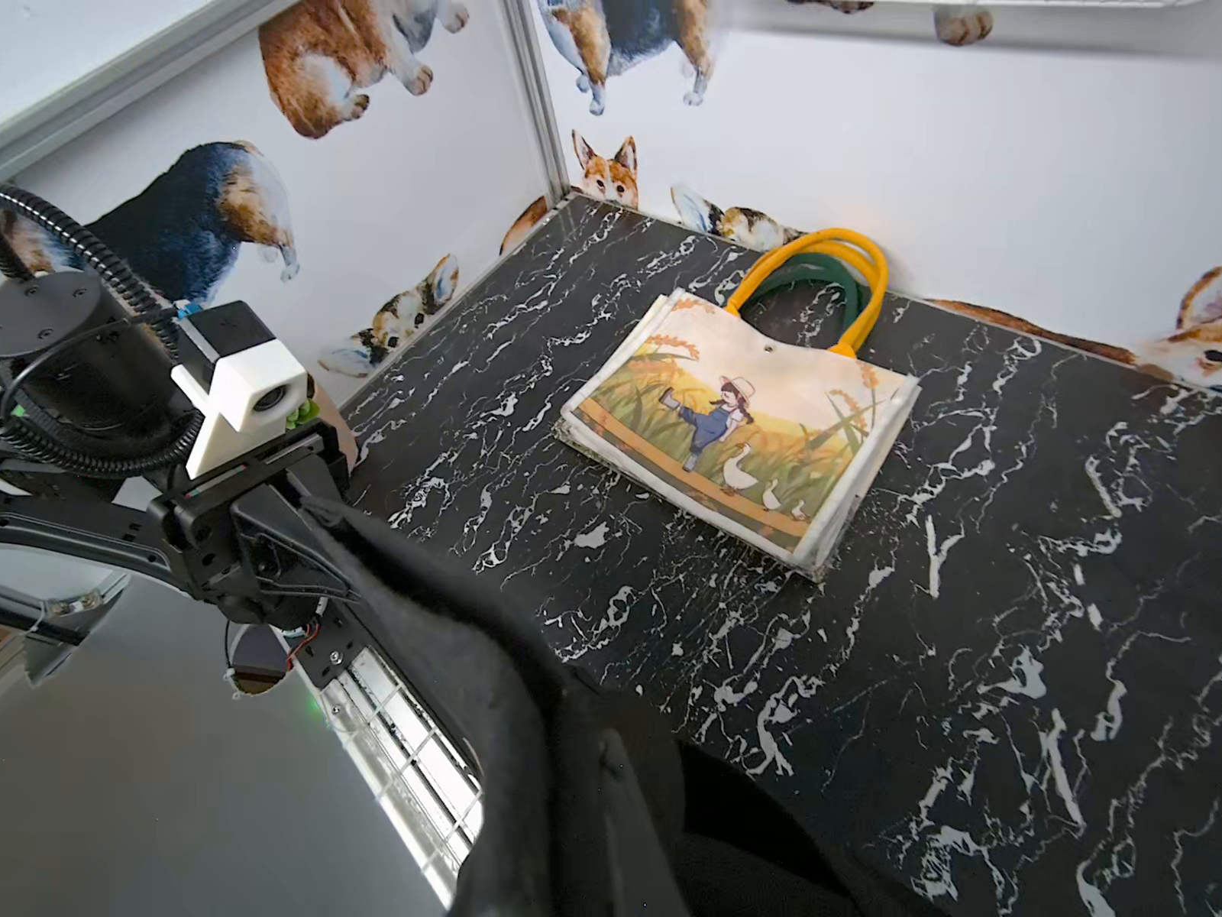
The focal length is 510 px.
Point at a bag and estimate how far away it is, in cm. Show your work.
Pixel: (748, 425)
Opposite edges: (651, 307), (895, 438)
Apparent span = √((895 - 651)² + (438 - 307)²) = 277 px
Real span ≈ 33.9 cm
Distance = focal length · real span / apparent span = 510 · 33.9 / 277 = 62.4 cm
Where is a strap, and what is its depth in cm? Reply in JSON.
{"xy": [819, 243], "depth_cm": 68.7}
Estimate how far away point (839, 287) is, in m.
0.69
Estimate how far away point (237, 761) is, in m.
0.55
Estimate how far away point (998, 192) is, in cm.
54.4
